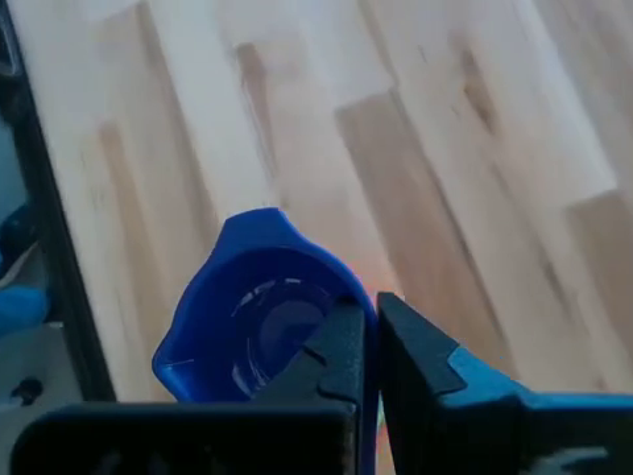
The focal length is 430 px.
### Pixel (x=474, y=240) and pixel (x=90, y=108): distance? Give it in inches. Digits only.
10.1

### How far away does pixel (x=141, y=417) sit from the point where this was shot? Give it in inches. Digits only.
1.4

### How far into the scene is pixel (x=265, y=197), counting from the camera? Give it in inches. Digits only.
10.3

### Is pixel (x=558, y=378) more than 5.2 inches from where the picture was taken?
yes

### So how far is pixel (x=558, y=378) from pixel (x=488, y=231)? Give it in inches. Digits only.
3.4

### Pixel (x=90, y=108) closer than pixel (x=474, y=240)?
no

